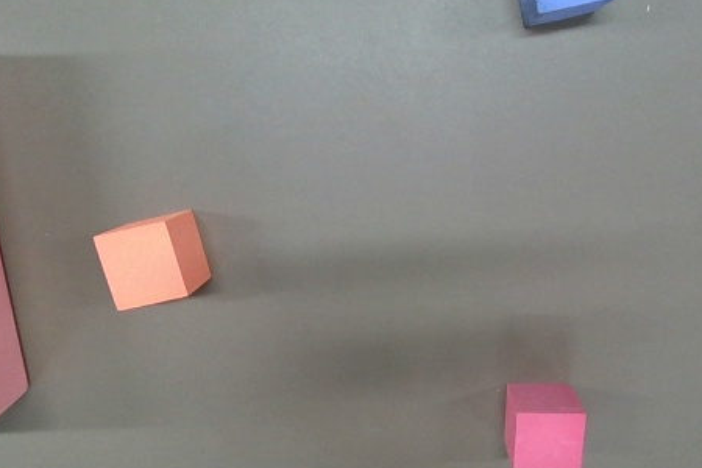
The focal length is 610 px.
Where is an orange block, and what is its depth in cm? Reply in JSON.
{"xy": [152, 258], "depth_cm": 47.0}
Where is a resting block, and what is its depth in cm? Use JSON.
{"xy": [543, 414], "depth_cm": 50.3}
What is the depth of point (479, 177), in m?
0.512
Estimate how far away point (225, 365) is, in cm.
55.7
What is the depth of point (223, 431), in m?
0.574
